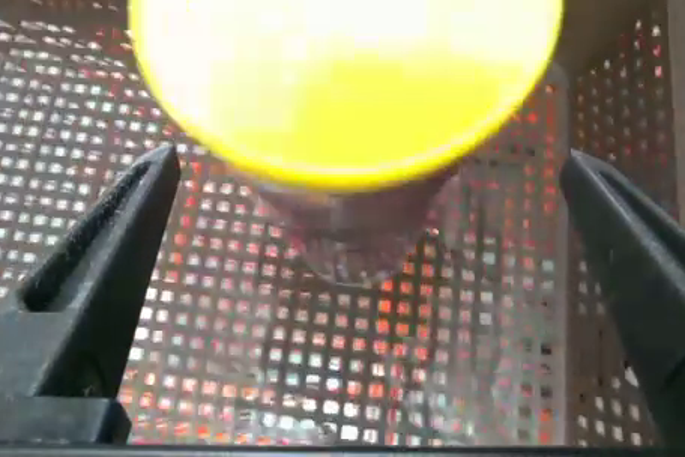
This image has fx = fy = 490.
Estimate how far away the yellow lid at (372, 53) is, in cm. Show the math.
True span ≈ 6.3 cm
Edges: (137, 53), (550, 53)
Apparent span = 550 - 137 = 413 px
Depth = focal length × true span / apparent span = 490 × 6.3 / 413 = 7.5 cm
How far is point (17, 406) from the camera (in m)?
0.06
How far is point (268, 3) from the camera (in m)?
0.08
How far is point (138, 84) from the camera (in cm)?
31.0
